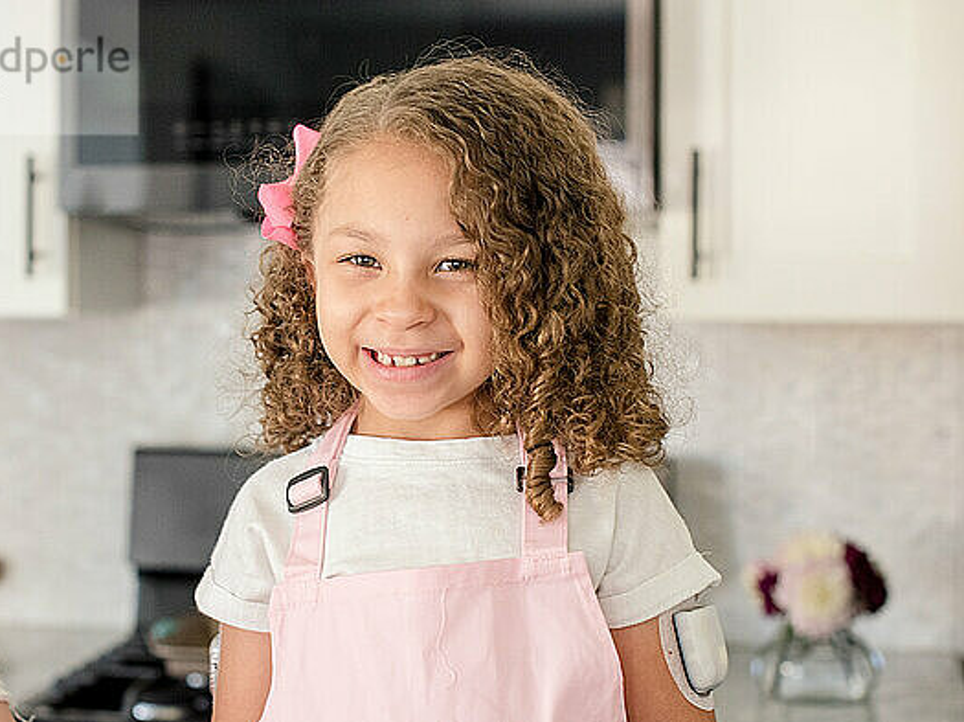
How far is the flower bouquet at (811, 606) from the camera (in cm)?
180.5
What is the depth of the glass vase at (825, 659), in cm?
181.2
